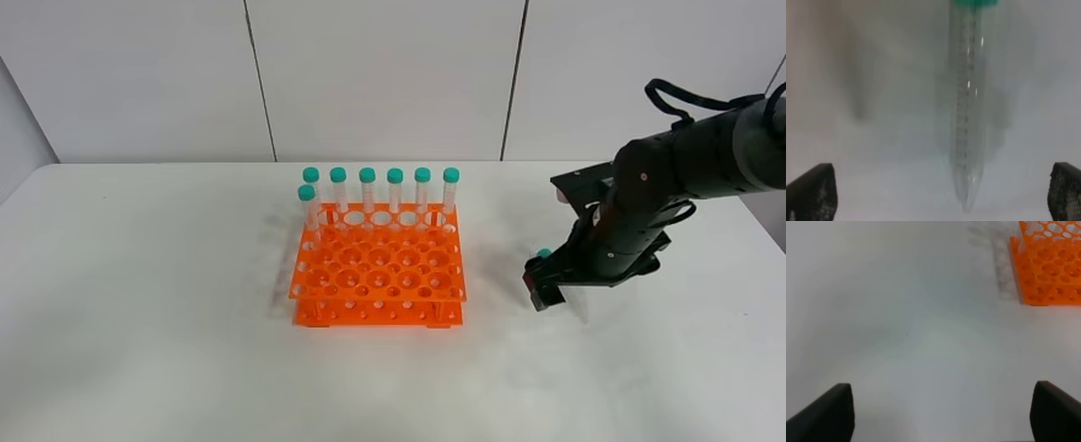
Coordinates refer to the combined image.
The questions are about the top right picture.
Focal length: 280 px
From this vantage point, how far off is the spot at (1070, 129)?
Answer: 17.3 centimeters
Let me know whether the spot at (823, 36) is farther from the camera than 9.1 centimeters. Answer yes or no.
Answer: Yes
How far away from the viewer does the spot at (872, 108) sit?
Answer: 16.1 centimeters
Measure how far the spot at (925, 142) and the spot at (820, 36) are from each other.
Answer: 8.3 centimeters
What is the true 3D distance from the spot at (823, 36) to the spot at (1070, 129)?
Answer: 15.4 centimeters
